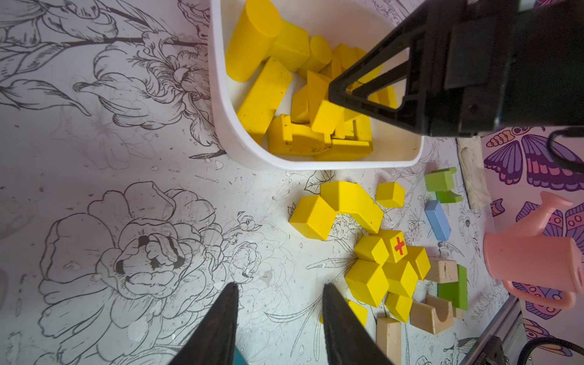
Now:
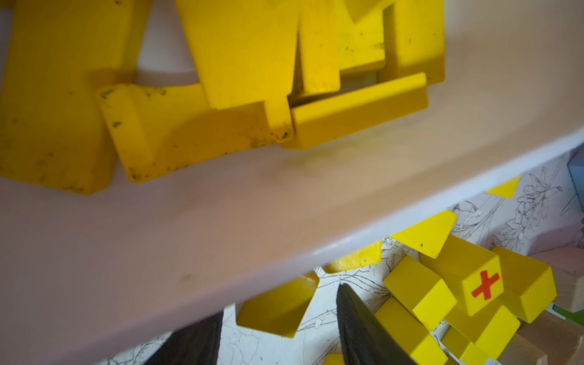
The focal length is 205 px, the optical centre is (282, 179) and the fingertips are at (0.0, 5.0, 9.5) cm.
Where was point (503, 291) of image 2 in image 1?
[407, 254]
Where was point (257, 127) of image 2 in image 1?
[317, 144]
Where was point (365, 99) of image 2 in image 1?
[352, 143]
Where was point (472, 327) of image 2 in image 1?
[398, 273]
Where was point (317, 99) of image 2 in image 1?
[336, 139]
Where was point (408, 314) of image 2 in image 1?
[368, 262]
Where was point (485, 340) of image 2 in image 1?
[404, 281]
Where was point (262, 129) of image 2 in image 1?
[319, 144]
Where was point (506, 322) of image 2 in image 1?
[411, 273]
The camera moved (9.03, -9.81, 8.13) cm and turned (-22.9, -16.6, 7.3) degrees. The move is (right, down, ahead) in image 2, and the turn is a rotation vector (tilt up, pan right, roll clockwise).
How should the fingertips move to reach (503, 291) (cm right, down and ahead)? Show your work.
Same point in image 1: (407, 254)
Lens distortion: small
Without the rotation = (407, 254) rotated by (22.9, 16.6, -7.3) degrees = (504, 153)
Disparity in y = 153 − 291 = -138 px
Pixels from centre = 153 − 179 = -26 px
Depth = (focal length × move down − pixels from centre × move ahead) ÷ disparity = (205 × (-9.81) − (-26) × 8.13) ÷ (-138) = (-2011.05 − (-211.38)) ÷ (-138) = -1799.67 ÷ (-138) = 13.0 cm
Right of the camera ≈ 14.1 cm
Down from the camera ≈ 6.7 cm
Offset = (right, down, depth) − fingertips = (14.1, 6.7, 13.0) − (0.0, 5.0, 9.5) = (14.1, 1.7, 3.5) cm
Would the fingertips close on that exact spot? no
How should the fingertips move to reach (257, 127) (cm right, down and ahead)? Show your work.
Same point in image 1: (317, 144)
Lens distortion: small
Without the rotation = (317, 144) rotated by (22.9, 16.6, -7.3) degrees = (385, 27)
Disparity in x = 385 − 257 = 128 px
Pixels from centre = 385 − 282 = 103 px
Depth = (focal length × move right − pixels from centre × move ahead) ÷ disparity = (205 × 9.03 − 103 × 8.13) ÷ 128 = (1851.15 − 837.39) ÷ 128 = 1013.76 ÷ 128 = 7.9 cm
Right of the camera ≈ -0.9 cm
Down from the camera ≈ -1.8 cm
Offset = (right, down, depth) − fingertips = (-0.9, -1.8, 7.9) − (0.0, 5.0, 9.5) = (-0.9, -6.8, -1.6) cm
Would the fingertips close on that exact spot? no
